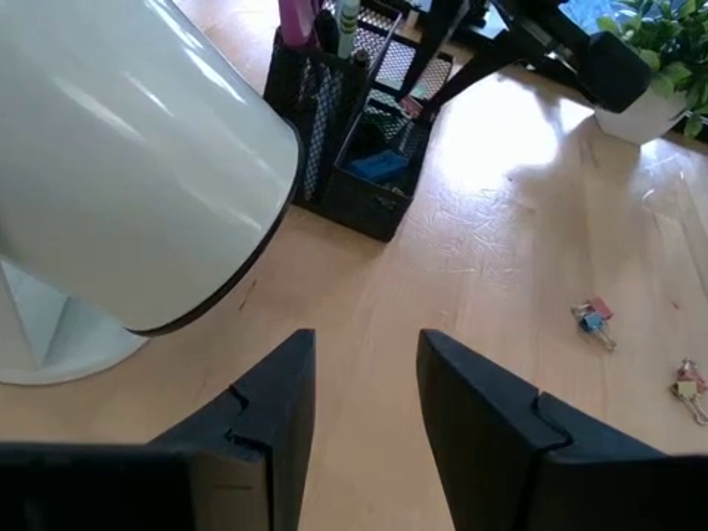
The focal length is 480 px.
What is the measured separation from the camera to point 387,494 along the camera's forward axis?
0.204 meters

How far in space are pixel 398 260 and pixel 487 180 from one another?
0.147 meters

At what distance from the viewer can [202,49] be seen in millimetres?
152

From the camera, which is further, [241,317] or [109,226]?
[241,317]

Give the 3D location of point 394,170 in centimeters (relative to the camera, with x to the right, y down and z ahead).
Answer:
(2.9, -7.0, 35.7)

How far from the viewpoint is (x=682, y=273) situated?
40.5cm

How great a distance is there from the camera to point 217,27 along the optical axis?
1.482 ft

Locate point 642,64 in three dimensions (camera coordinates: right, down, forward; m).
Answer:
(0.160, -0.112, 0.280)

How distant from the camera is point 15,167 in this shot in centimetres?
11.6

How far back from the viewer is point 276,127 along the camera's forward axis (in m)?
0.171

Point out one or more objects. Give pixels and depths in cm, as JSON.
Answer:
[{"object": "white cylinder", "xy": [58, 148], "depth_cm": 11.8}]

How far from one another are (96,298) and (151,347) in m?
0.064

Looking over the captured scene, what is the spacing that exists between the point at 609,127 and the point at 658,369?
33.1cm

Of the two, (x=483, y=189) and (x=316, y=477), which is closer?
(x=316, y=477)

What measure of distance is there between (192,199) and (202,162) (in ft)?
0.038

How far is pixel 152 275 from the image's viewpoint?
14.8 cm

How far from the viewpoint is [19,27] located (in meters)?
0.108

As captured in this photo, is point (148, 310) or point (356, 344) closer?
point (148, 310)
